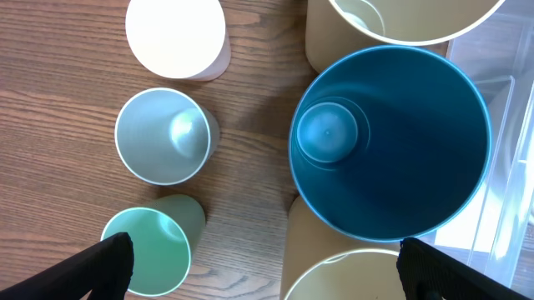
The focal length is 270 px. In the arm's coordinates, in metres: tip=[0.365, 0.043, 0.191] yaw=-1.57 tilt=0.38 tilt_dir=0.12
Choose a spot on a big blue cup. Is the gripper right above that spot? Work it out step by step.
Big blue cup: pixel (390, 136)
Going straight down, the gripper lands at: (275, 167)
Gap right in the image ≈ 0.092 m
Gap up in the image ≈ 0.037 m
Image right, in the arm's axes = (cos(yaw), sin(yaw)) = (cos(-1.57), sin(-1.57)) = (0.001, -1.000)
Image up, in the arm's axes = (-sin(yaw), cos(yaw)) = (1.000, 0.001)
Move = gap right × image right + gap up × image up = 0.092 × (0.001, -1.000) + 0.037 × (1.000, 0.001) = (0.037, -0.092) m
Goal = tip + move = (0.365, 0.043) + (0.037, -0.092) = (0.402, -0.049) m
Length of the move = √(0.037² + (-0.092)²) = 0.099 m
Lined up (within 0.02 m)? 0.099 ≥ 0.02, so no
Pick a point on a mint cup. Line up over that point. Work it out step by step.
Mint cup: pixel (163, 225)
Going straight down, the gripper lands at: (275, 167)
Gap right in the image ≈ -0.125 m
Gap up in the image ≈ -0.067 m
Image right, in the arm's axes = (cos(yaw), sin(yaw)) = (cos(-1.57), sin(-1.57)) = (0.001, -1.000)
Image up, in the arm's axes = (-sin(yaw), cos(yaw)) = (1.000, 0.001)
Move = gap right × image right + gap up × image up = -0.125 × (0.001, -1.000) + (-0.067) × (1.000, 0.001) = (-0.067, 0.125) m
Goal = tip + move = (0.365, 0.043) + (-0.067, 0.125) = (0.298, 0.168) m
Length of the move = √((-0.067)² + 0.125²) = 0.142 m
Lined up already (within 0.02 m)? 0.142 ≥ 0.02, so no
